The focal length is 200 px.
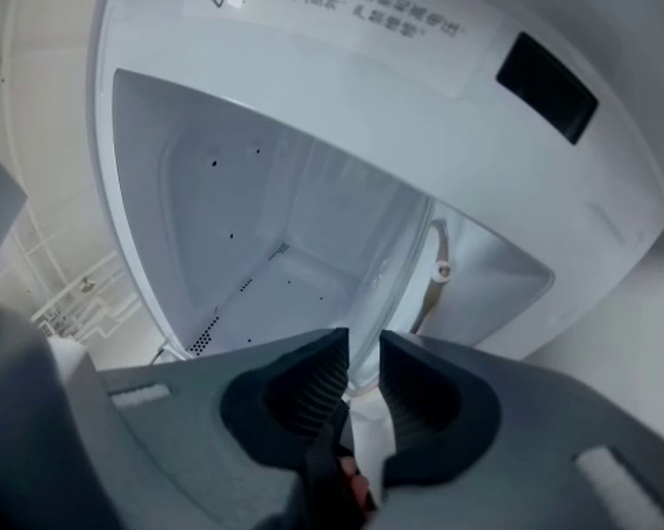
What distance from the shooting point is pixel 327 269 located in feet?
1.346

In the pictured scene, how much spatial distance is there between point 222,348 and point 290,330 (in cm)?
10.2

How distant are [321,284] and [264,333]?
0.137 m

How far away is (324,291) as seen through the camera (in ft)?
1.258

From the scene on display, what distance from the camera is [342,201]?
0.341 m

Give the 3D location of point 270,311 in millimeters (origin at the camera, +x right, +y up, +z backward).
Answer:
(-99, -75, -324)

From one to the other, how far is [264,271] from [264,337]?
116mm

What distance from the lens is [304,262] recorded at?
40.2 cm

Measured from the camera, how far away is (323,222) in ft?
1.231

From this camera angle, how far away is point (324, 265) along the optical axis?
0.413 meters

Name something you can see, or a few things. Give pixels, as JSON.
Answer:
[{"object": "plate", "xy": [392, 284]}, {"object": "cavity wall", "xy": [237, 215]}, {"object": "white warning label", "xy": [331, 4]}]

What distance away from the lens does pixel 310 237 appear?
15.75 inches

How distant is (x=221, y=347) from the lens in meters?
0.263

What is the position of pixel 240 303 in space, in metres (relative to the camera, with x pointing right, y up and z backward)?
(-0.142, -0.062, -0.310)

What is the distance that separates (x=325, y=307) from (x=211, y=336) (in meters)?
0.186
